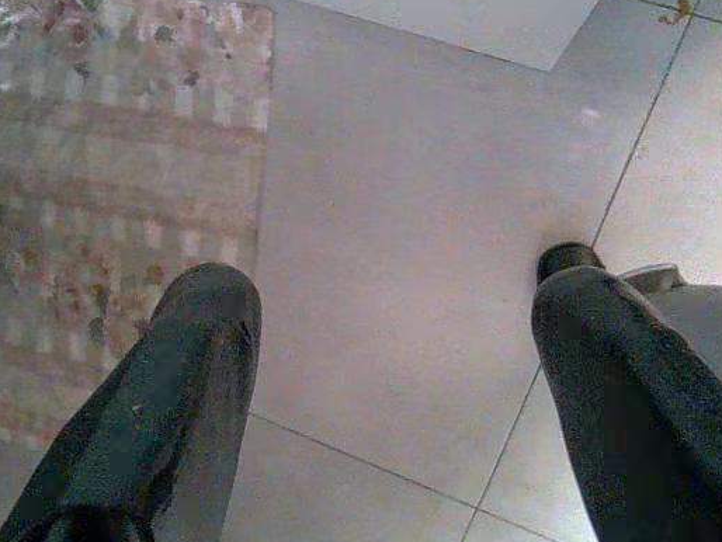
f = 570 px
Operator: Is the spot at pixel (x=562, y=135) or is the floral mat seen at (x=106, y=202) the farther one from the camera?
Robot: The floral mat seen at (x=106, y=202)
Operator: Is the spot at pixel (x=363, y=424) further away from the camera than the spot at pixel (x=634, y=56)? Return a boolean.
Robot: True
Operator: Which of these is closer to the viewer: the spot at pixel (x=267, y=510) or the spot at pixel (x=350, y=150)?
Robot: The spot at pixel (x=350, y=150)
